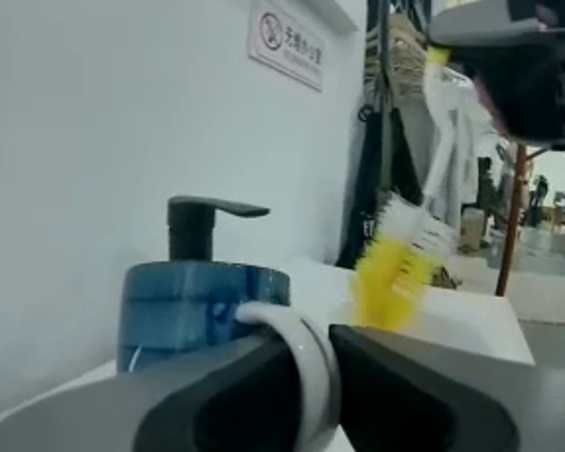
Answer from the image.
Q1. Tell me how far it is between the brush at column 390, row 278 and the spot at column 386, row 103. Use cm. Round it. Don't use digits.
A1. Sixty-four centimetres

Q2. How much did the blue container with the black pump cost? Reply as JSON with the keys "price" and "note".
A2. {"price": null, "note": "The photo can't show what it cost."}

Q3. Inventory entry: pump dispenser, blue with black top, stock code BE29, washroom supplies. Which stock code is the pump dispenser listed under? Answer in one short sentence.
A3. The pump dispenser is listed under stock code BE29.

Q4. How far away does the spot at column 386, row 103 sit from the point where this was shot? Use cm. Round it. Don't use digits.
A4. Sixty-nine centimetres

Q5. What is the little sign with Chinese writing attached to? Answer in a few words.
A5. The white wall

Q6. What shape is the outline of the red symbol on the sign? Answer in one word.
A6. Circle

